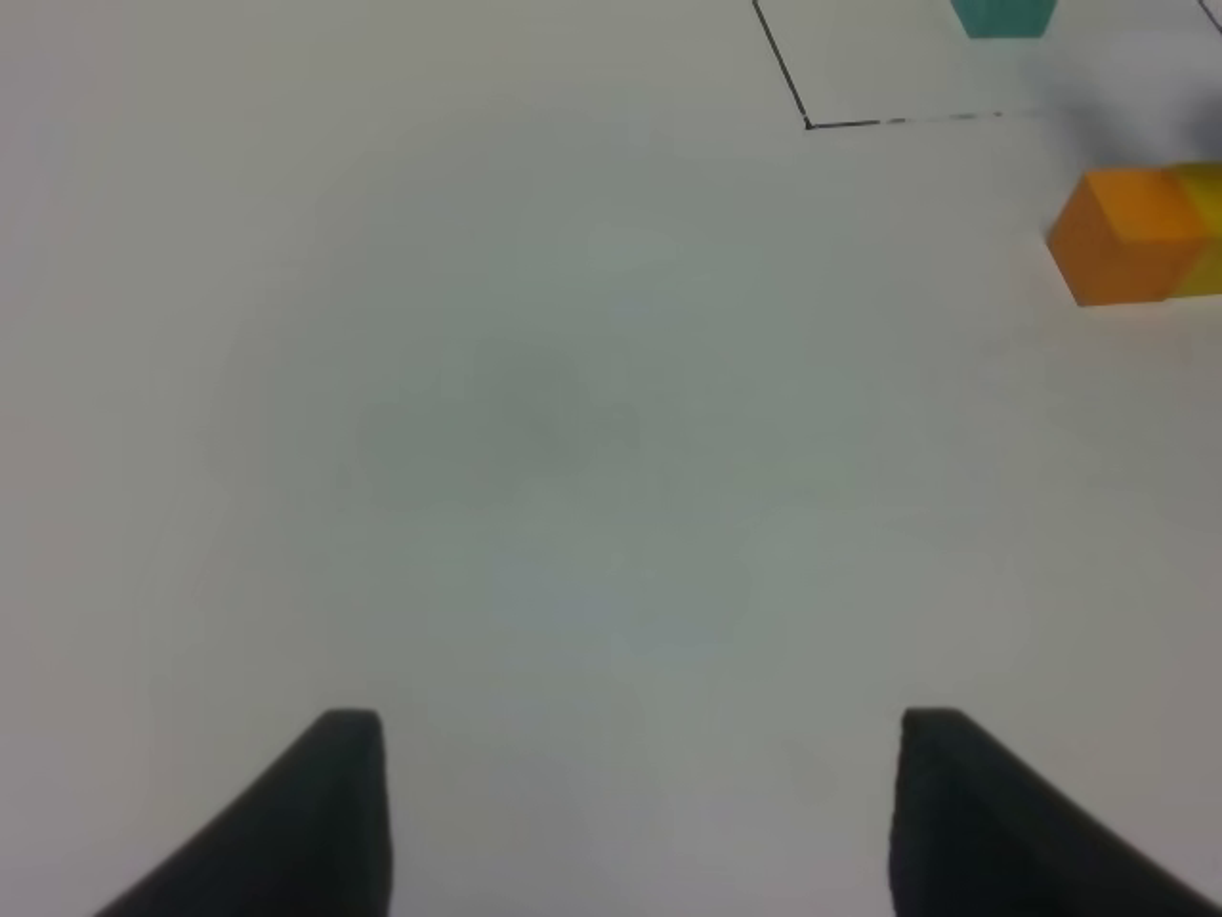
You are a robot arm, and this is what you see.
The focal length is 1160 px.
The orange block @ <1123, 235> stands 38 mm high.
